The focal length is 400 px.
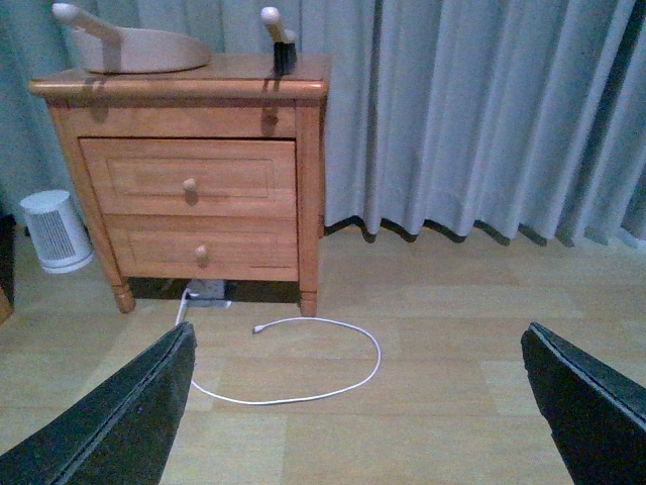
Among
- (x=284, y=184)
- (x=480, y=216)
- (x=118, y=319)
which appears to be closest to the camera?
(x=284, y=184)

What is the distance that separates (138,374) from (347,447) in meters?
0.655

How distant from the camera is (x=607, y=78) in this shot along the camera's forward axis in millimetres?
890

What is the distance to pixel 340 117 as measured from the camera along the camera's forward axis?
0.986 meters

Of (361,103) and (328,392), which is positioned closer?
(328,392)

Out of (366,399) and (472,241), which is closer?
(366,399)

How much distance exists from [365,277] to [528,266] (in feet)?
1.475

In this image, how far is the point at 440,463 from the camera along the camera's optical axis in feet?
2.081

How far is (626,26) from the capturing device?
0.845m

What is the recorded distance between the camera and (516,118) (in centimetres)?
94.2

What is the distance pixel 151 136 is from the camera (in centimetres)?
69.4

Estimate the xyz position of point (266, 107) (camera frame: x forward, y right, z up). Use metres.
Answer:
(0.662, -0.093, 0.230)

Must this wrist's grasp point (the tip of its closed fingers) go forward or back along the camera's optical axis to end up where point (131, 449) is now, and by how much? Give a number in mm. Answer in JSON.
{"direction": "back", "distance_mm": 27}

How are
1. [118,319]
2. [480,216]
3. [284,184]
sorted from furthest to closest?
[480,216] > [118,319] > [284,184]

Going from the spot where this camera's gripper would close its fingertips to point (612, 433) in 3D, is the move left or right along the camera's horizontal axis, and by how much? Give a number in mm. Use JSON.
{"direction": "right", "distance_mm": 45}

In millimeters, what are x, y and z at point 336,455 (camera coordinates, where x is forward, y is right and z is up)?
(644, 22, -336)

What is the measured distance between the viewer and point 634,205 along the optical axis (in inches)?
41.50

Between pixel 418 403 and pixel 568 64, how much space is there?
797 millimetres

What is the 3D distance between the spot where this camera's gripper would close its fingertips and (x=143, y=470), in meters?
0.053

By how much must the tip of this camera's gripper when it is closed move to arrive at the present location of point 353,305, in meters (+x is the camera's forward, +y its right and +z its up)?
(0.856, 0.065, -0.117)

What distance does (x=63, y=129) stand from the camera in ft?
2.244

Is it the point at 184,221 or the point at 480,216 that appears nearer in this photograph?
the point at 184,221

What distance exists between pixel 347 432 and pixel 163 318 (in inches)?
19.03

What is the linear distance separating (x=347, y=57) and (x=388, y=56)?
0.314 feet

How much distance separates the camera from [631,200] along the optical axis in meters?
1.052

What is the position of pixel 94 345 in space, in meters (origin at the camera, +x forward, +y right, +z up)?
(0.830, -0.476, -0.204)

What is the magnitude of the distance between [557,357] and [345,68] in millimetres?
952
